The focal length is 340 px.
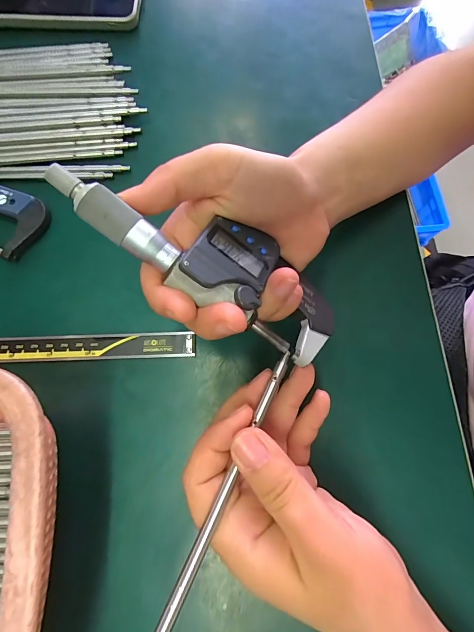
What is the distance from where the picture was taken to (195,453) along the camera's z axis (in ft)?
0.55

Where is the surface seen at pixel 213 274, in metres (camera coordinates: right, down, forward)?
(-0.011, -0.020, 0.154)

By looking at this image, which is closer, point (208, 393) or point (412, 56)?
point (208, 393)

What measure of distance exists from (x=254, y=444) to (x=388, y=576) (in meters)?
0.07

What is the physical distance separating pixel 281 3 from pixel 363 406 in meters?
0.37

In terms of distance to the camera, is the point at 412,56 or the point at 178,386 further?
the point at 412,56

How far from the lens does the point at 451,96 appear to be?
0.21 m

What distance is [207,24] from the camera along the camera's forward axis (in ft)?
0.95

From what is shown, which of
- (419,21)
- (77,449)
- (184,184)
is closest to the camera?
(184,184)

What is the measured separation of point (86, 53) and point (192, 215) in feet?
0.76

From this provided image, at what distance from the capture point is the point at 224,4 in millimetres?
293

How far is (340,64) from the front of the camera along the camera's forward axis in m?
0.28

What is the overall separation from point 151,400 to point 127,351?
0.04 metres

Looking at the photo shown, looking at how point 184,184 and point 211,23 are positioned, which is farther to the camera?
point 211,23

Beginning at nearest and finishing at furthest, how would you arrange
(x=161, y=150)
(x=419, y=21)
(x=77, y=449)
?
(x=77, y=449) → (x=161, y=150) → (x=419, y=21)

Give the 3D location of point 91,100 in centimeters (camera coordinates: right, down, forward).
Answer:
(-12.2, -18.1, 26.2)

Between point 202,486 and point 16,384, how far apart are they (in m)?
0.10

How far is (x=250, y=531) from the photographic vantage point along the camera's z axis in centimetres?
15.5

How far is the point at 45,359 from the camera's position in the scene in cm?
22.9

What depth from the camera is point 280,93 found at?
0.28 m

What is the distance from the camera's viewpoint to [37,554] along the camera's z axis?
0.484 feet

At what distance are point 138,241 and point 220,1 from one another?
12.02 inches

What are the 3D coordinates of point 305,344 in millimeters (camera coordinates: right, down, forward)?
(36, 13, 183)
